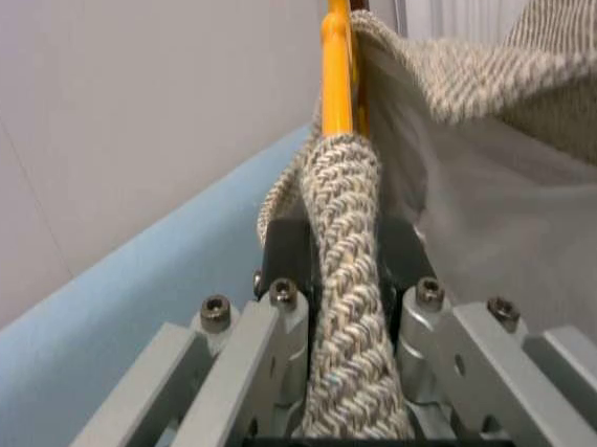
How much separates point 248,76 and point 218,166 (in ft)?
0.554

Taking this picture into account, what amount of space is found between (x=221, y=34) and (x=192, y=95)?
121 millimetres

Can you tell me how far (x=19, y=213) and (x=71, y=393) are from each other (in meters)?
0.230

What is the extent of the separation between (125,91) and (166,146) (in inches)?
3.84

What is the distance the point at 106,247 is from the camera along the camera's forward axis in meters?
0.574

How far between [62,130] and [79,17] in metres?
0.132

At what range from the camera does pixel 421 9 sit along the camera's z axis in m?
1.061

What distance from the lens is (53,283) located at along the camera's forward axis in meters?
0.532

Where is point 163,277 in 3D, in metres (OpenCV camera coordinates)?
(-0.202, 0.061, 0.507)

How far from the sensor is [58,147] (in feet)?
1.665

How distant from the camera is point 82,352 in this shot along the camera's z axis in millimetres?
425

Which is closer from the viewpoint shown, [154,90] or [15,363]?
[15,363]

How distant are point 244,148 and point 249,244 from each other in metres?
0.224

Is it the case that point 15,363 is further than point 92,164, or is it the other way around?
point 92,164

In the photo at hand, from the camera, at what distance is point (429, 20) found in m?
1.055

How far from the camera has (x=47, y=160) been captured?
50.1cm

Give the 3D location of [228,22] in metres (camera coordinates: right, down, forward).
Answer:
(-0.145, -0.314, 0.700)

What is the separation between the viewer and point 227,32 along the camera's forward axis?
2.297 ft

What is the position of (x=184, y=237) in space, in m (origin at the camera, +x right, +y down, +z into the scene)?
(-0.182, 0.016, 0.543)

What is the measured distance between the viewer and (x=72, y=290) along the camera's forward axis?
478 mm

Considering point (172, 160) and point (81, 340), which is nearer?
point (81, 340)
